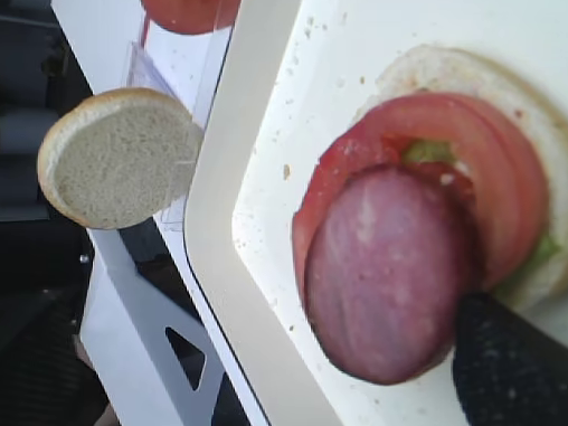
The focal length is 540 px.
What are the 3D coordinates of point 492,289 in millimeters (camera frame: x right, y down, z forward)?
(51, 18, 137)

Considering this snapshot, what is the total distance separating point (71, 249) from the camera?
1.441 feet

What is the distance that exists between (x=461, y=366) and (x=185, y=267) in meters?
0.257

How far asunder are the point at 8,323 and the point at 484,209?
0.104 meters

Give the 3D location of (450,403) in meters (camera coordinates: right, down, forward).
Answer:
(0.051, 0.059, 0.176)

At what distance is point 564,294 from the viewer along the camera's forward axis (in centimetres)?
14.3

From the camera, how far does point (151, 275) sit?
44.0cm

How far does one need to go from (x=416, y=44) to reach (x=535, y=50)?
43 mm

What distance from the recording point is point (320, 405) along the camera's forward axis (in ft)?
0.745

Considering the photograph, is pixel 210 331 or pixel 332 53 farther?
pixel 210 331

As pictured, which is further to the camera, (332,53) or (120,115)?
(120,115)

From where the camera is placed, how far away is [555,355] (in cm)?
9.3

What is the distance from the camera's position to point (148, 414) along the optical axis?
47.3cm

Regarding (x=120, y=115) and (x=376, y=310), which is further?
(x=120, y=115)

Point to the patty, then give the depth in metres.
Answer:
(386, 274), 0.133 metres

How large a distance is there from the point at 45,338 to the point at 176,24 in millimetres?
184

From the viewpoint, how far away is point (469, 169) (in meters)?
0.136

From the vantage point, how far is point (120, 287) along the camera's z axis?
42.2 cm
